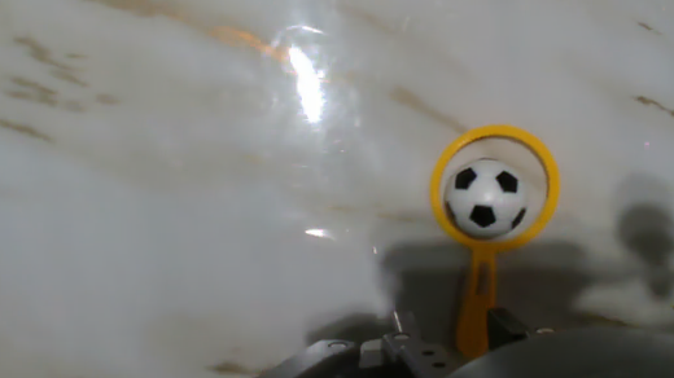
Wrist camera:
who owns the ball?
Can't tell from the photo.
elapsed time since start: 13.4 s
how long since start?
It's been 13.4 s since start.
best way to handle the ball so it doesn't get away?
Grip gently, it can roll.
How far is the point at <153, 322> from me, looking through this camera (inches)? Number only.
11.1
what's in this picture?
A small black-and-white soccer-style ball sits inside a yellow ring with a handle on a shiny marble-look surface, with part of a gripper at the bottom edge.
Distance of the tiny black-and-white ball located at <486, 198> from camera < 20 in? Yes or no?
Yes
